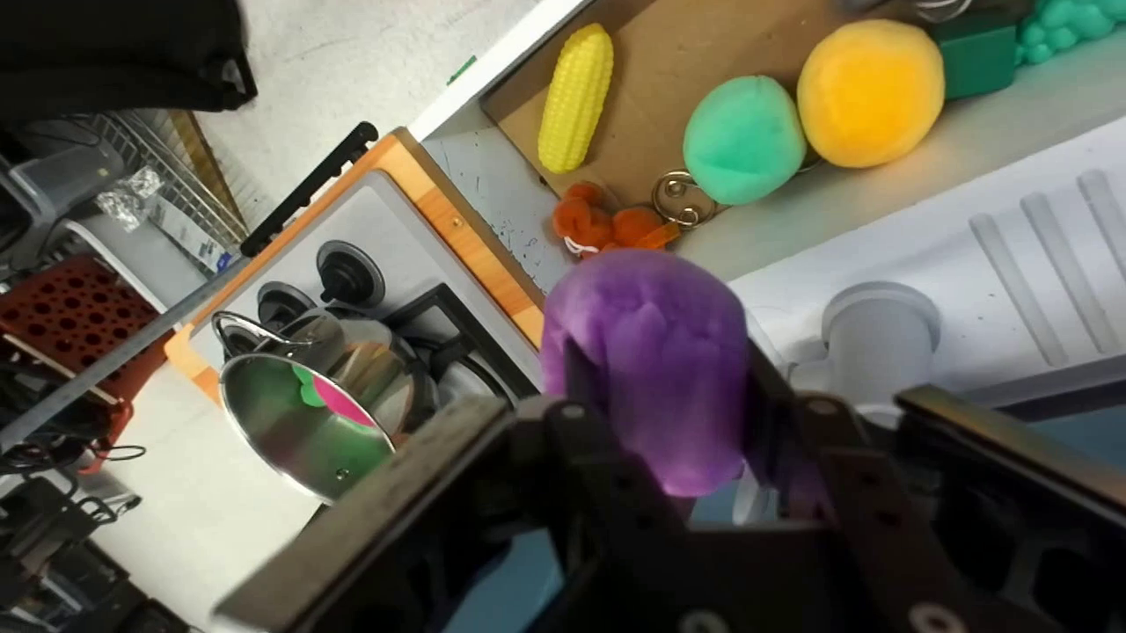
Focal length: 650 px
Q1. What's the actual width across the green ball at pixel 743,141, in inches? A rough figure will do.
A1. Around 3in across.

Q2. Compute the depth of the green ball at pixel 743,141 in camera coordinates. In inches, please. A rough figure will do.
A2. Looks like 14in.

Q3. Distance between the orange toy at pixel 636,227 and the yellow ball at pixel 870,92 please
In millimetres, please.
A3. Estimated: 160mm.

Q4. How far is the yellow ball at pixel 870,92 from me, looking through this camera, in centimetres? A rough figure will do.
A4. 32cm.

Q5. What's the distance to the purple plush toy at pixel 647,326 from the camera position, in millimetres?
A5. 157mm.

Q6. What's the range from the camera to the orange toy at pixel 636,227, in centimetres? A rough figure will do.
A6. I'd estimate 43cm.

